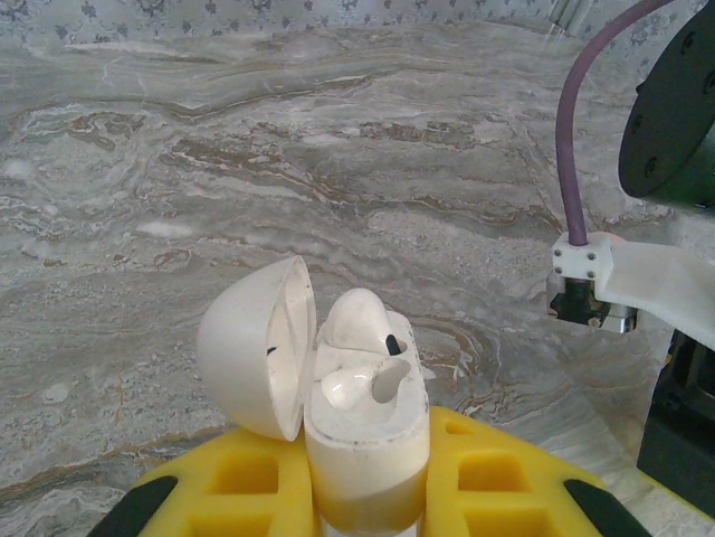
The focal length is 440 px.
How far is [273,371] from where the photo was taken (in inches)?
2.63

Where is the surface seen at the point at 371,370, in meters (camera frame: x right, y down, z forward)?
(0.002, 0.018, 0.079)

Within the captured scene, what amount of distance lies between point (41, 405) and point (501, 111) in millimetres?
464

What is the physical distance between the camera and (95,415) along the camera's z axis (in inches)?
8.00

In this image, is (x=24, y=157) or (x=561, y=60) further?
(x=561, y=60)

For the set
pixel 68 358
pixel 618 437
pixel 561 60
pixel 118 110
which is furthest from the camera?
pixel 561 60

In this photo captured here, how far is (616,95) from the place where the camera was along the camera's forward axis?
560 mm

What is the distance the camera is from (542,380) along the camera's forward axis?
263 mm

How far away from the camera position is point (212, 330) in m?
0.07

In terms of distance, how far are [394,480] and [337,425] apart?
1.1cm

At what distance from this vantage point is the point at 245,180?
324mm

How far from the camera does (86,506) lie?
18.1 cm

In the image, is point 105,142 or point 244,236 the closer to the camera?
point 244,236

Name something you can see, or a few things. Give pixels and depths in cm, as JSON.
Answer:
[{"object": "charging case", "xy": [369, 431], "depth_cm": 6.3}]

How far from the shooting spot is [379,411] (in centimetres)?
7.1

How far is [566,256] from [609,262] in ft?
0.06

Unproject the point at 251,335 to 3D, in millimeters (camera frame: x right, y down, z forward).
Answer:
(-17, 10, 65)

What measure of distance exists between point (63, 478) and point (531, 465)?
0.20m
